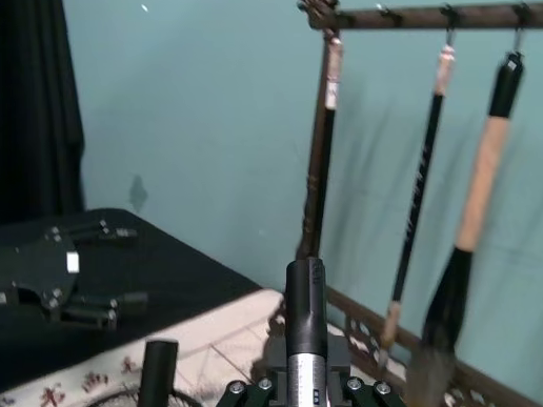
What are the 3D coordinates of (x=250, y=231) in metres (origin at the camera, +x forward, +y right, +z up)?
(0.604, -0.029, -0.042)

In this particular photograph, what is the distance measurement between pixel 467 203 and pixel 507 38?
0.182 metres

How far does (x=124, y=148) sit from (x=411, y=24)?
651 millimetres

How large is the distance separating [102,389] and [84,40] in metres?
0.699

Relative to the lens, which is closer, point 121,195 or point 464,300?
point 464,300

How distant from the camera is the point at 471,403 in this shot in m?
0.288

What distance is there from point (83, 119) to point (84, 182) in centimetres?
14.7

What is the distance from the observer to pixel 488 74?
0.354 meters

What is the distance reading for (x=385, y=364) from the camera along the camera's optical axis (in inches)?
13.27

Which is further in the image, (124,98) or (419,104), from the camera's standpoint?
(124,98)

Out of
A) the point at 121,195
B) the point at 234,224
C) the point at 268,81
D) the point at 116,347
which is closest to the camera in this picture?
the point at 116,347

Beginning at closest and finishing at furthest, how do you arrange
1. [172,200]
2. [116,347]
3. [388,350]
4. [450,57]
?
1. [450,57]
2. [388,350]
3. [116,347]
4. [172,200]

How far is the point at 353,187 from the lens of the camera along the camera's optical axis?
1.538 feet

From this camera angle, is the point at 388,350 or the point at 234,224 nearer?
the point at 388,350

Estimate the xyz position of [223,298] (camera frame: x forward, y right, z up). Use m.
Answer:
(0.553, -0.064, -0.127)

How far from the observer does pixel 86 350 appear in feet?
1.431

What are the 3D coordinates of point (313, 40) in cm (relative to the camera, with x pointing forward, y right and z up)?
(47.7, 4.8, 18.6)

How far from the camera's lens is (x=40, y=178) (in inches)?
34.40

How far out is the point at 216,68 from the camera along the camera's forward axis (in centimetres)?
59.3

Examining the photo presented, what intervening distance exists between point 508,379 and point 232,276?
14.76 inches

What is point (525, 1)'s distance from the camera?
1.063 ft

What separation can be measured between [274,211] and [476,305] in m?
0.277

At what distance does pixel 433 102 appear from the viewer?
0.865 ft
